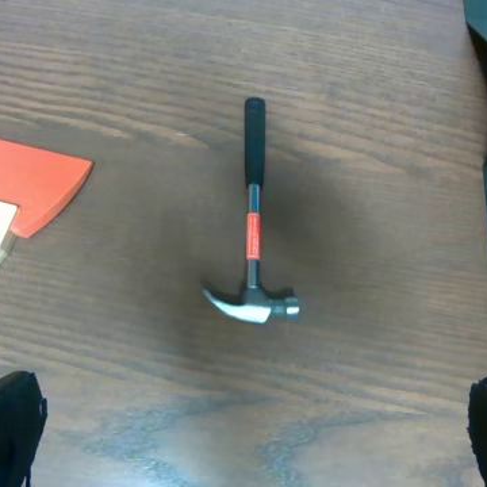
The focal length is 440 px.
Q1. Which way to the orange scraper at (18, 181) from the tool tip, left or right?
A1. Left.

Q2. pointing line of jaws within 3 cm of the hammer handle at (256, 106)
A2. Yes.

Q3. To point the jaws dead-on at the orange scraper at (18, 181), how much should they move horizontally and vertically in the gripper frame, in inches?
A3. Left 6.8 in; down 1.0 in.

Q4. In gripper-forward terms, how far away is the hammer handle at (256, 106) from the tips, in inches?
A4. 11.8 in.

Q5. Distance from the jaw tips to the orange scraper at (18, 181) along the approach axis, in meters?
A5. 0.233 m.

